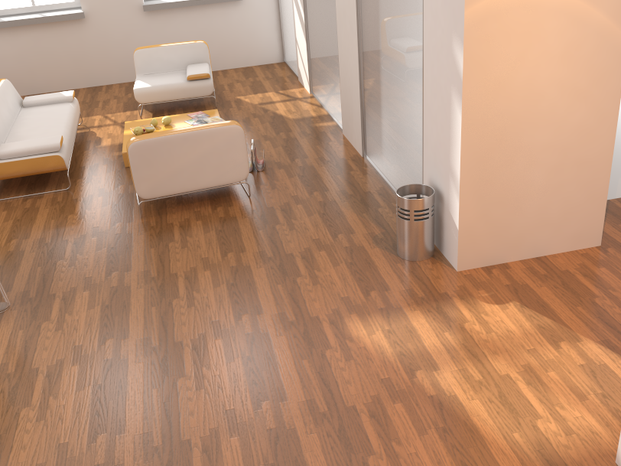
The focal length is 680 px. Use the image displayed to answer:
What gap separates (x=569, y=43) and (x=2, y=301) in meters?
3.75

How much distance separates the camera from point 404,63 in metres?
4.73

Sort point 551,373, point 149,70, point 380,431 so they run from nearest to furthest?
1. point 380,431
2. point 551,373
3. point 149,70

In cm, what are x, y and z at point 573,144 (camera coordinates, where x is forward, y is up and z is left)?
(411, 53, -159)

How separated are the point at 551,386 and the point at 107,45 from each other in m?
7.74

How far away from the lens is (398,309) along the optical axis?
401cm

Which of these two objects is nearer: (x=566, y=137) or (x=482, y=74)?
(x=482, y=74)

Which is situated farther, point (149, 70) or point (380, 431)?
point (149, 70)

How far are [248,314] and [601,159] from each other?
2.36 metres

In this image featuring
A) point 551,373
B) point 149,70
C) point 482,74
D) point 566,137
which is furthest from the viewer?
point 149,70

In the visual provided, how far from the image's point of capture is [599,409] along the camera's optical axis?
10.4 ft

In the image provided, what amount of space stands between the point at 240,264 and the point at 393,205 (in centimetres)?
136

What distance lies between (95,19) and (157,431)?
7186mm

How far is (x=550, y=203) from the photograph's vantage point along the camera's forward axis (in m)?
4.26

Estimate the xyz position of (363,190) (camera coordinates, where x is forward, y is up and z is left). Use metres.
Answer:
(5.56, 0.35, -0.43)

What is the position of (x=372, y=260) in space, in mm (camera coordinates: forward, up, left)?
(4539, -184, -416)

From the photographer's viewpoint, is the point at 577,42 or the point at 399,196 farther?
the point at 399,196

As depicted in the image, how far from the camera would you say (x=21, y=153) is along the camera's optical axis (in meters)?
5.84

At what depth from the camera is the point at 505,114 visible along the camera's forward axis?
3.92 m

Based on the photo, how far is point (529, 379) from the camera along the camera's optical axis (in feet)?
11.1

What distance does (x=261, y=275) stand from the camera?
4.47 meters

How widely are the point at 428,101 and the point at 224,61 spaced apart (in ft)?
19.1

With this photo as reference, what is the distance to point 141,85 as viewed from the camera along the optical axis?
25.5 ft
